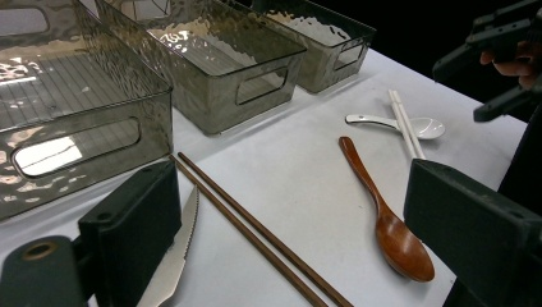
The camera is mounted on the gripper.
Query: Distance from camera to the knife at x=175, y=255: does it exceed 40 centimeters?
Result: No.
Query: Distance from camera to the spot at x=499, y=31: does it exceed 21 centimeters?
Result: Yes.
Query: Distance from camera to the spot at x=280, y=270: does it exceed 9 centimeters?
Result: Yes.
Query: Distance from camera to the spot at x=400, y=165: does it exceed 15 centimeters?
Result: Yes.
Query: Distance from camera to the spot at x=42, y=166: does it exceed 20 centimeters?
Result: Yes.
